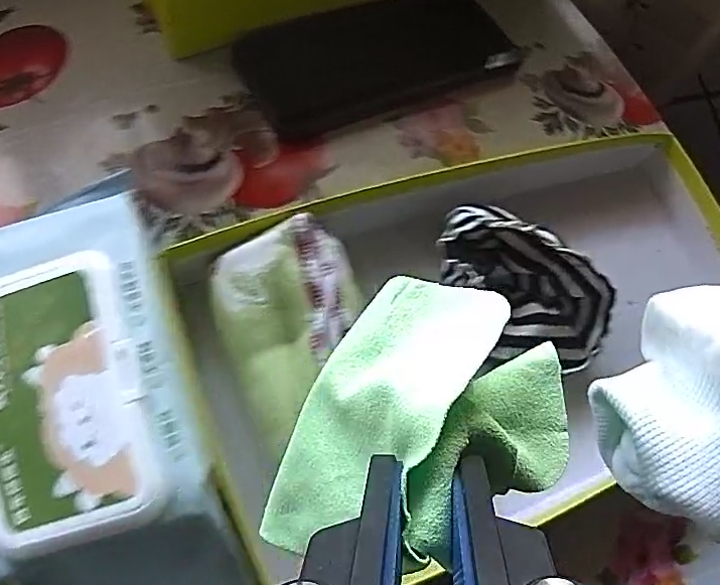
range to point (343, 4) (inches): 13.6
point (373, 67) camera distance (inches): 12.9
direct distance point (319, 519)–point (490, 137) (inches): 10.5
estimated depth of point (319, 519) (inches): 4.7
point (193, 494) vs point (111, 70) closest: point (193, 494)
